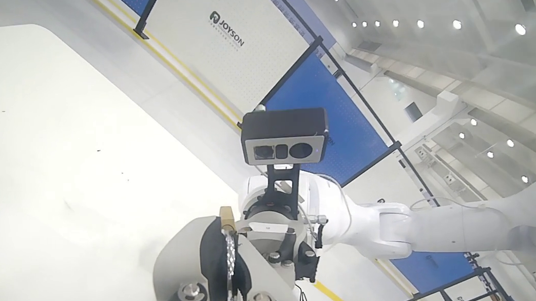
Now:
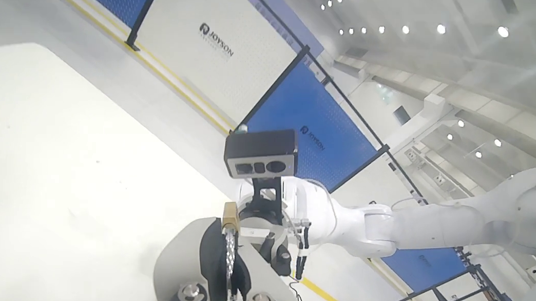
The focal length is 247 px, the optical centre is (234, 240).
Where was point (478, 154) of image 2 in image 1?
[489, 154]
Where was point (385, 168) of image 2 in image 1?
[395, 166]
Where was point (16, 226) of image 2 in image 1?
[9, 218]
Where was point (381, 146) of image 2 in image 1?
[393, 142]
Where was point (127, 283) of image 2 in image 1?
[127, 280]
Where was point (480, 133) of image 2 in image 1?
[493, 133]
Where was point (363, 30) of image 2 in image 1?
[376, 23]
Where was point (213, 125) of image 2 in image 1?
[221, 118]
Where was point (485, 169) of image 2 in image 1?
[497, 170]
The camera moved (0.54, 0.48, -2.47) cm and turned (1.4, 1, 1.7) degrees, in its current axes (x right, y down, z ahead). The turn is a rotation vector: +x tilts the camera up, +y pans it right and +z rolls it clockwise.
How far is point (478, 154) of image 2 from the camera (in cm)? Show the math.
In image 1: (489, 154)
Lens distortion: too large to triangulate
Depth by eye ≈ 475.2 cm
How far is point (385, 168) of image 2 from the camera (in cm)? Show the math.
In image 1: (395, 166)
Lens distortion: small
Without the rotation = (395, 166) rotated by (-1.4, -1, -1.7) degrees = (386, 169)
Disparity in x = 386 − 385 = 1 px, too small to triangulate
Depth by eye ≈ 326.4 cm
